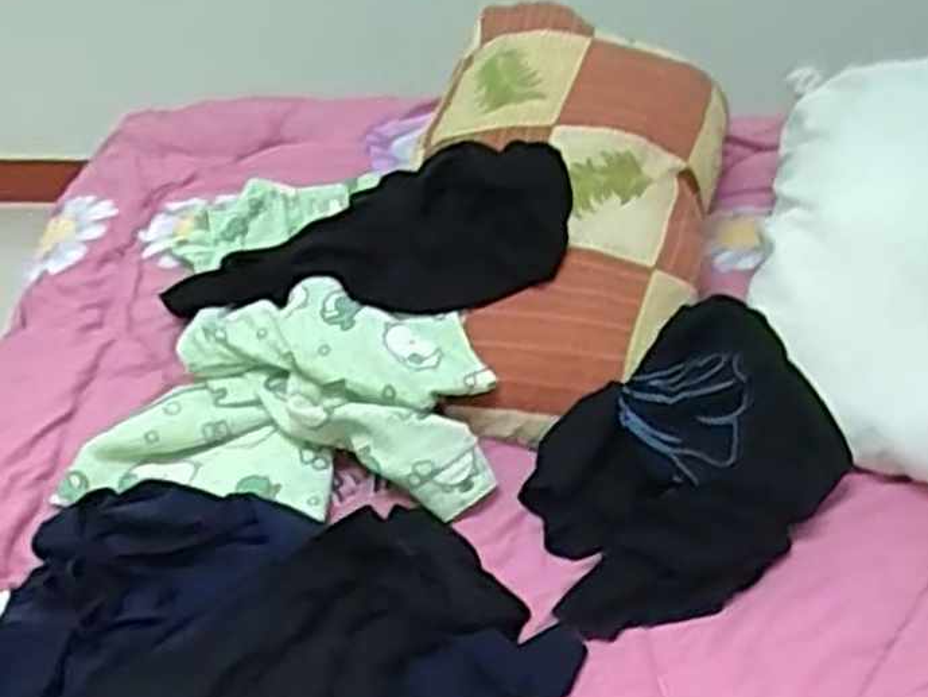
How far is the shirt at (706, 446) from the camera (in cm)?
90.4
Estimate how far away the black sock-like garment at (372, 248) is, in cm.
105.5
